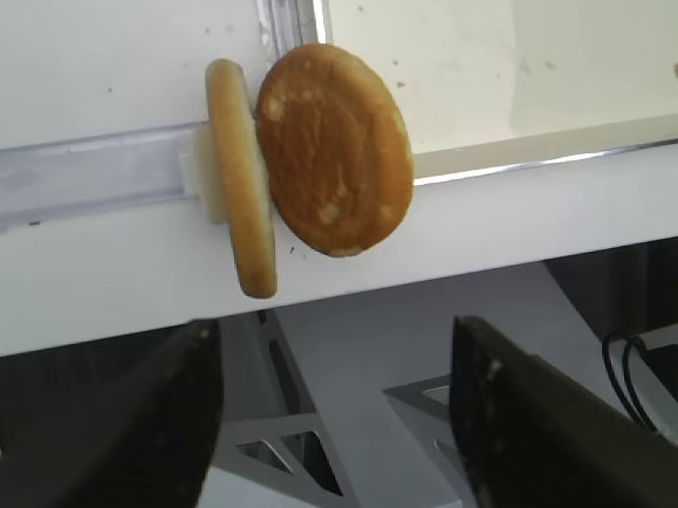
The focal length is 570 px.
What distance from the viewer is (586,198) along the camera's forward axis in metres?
0.320

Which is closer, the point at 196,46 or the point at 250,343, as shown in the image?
the point at 196,46

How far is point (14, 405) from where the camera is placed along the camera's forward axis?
3.706 feet

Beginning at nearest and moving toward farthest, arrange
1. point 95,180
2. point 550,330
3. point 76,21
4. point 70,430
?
point 70,430 < point 76,21 < point 95,180 < point 550,330

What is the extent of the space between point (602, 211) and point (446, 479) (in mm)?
259

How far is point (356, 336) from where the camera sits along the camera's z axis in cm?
63.0

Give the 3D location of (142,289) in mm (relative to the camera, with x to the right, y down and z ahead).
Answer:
(-98, 18, 286)

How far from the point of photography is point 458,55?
28.1 centimetres

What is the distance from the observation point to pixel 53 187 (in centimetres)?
26.3

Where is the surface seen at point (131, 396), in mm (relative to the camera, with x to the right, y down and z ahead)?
(-31, 21, 86)

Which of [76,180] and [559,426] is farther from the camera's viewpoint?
[76,180]

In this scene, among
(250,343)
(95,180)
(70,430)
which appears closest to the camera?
(70,430)

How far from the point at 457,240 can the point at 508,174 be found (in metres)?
0.044

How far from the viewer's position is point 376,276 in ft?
1.019

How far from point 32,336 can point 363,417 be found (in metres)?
0.326

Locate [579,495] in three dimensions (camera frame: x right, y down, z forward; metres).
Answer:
(0.026, 0.026, 0.065)

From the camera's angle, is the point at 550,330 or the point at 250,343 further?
the point at 250,343

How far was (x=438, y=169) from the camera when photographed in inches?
10.94

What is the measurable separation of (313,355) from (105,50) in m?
0.420

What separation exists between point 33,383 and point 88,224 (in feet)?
3.306

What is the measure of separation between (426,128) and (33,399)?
3.653 feet

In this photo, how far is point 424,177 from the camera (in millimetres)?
273

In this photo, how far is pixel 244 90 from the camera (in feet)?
0.633
